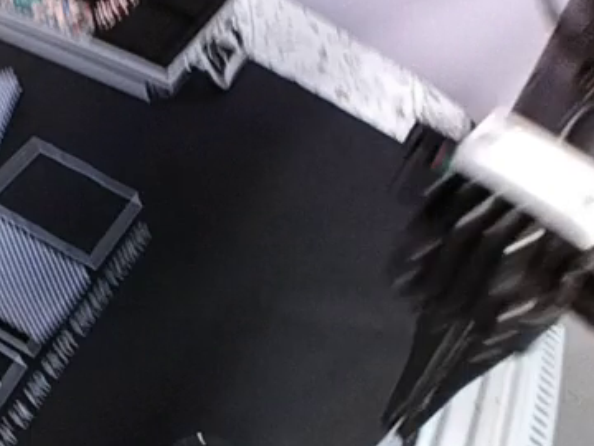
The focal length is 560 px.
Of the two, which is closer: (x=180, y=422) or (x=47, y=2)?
(x=180, y=422)

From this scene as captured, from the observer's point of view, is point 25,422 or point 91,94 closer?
point 25,422

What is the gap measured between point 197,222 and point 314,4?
1.596ft

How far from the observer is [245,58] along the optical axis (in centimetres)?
57.1

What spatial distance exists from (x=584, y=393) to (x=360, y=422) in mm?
263

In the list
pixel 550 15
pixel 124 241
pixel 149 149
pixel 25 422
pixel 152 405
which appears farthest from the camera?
pixel 550 15

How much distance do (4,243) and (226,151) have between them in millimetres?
207

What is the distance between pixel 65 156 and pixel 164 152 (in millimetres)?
81

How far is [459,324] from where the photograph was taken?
17.5 cm

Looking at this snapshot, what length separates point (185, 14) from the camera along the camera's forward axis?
0.572 metres

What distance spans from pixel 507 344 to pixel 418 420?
0.150 ft

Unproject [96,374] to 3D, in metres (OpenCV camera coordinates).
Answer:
(-0.118, 0.090, 0.310)

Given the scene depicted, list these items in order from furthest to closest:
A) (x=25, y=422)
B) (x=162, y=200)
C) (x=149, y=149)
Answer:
(x=149, y=149) > (x=162, y=200) > (x=25, y=422)

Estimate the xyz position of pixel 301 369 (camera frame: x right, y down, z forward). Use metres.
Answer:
(0.004, 0.098, 0.372)

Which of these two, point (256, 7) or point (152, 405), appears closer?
point (152, 405)

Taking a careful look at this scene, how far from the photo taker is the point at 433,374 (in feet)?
0.607

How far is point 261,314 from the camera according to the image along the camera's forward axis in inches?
15.24

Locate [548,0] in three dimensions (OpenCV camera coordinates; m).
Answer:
(0.328, -0.284, 0.641)

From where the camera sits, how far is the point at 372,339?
41.3 cm

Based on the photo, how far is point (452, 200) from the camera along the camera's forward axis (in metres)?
0.173

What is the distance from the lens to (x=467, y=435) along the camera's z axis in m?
0.394

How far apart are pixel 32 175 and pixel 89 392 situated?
0.562 feet

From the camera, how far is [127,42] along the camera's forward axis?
506 millimetres
